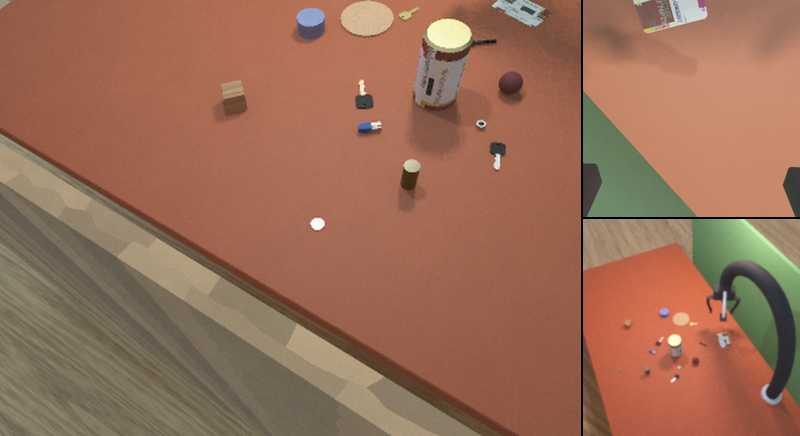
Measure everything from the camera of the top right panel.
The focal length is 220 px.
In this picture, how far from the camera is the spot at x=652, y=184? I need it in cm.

About 49.3 cm.

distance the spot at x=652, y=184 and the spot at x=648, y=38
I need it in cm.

My estimate is 38.2 cm.

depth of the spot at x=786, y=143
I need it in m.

Depth: 0.251 m.

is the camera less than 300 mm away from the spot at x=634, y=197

Nope.

